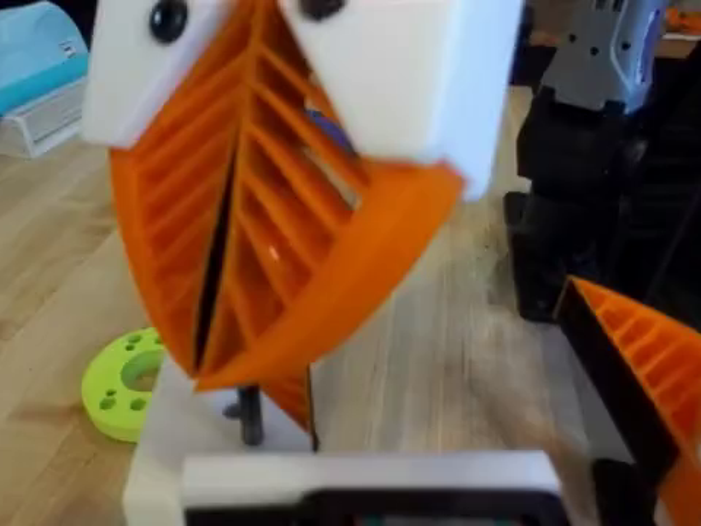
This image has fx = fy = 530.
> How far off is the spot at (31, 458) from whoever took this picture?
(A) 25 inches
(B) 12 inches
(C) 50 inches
B
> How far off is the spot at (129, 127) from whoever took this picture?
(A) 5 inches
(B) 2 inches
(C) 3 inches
A
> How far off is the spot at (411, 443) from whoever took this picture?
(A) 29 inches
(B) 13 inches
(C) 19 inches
B
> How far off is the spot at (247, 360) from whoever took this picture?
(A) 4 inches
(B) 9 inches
A
